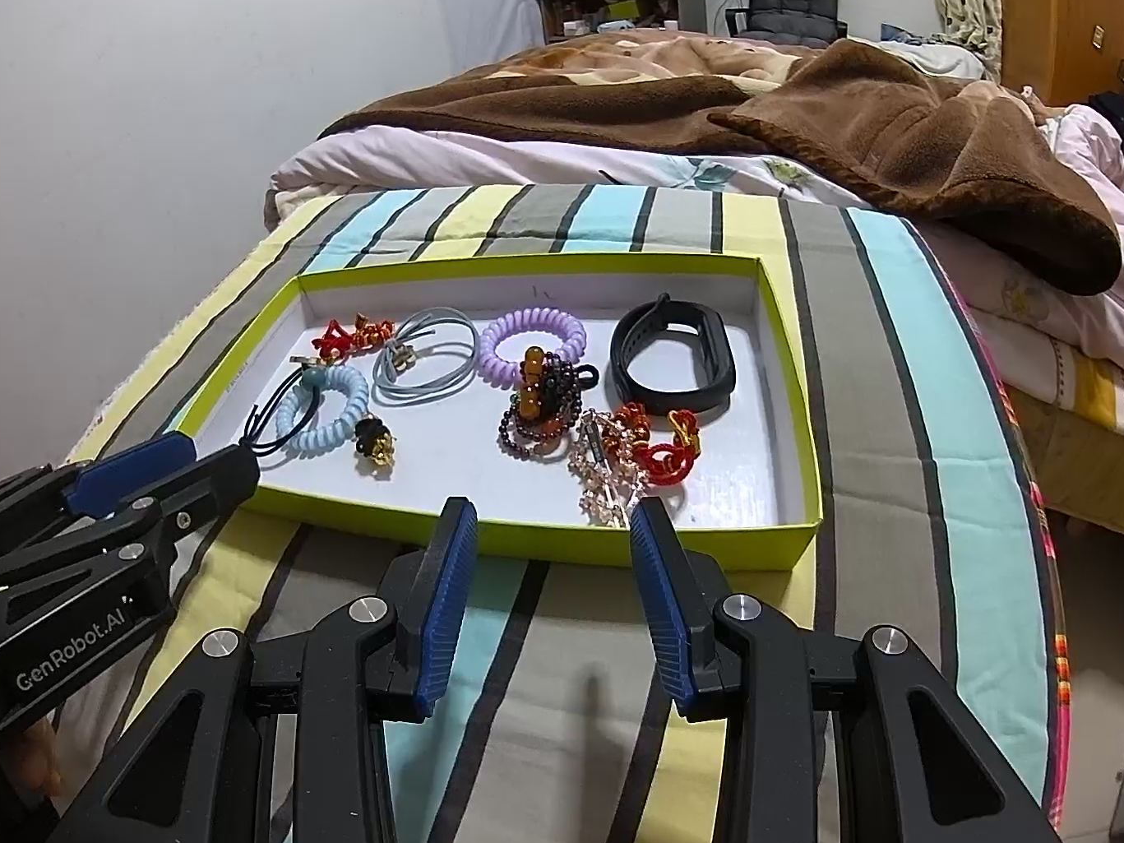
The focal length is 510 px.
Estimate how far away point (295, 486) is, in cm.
21.0
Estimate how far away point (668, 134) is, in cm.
61.5
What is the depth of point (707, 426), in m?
0.205
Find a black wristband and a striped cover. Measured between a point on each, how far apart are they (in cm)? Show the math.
Black wristband: at (646, 321), depth ≈ 23.5 cm
Striped cover: at (555, 775), depth ≈ 12.0 cm
Offset across the image ≈ 15.4 cm
Depth offset = 23.5 - 12.0 = 11.5 cm
Total distance = √(offset across the image² + depth offset²) = √(15.4² + 11.5²) = 19.2 cm
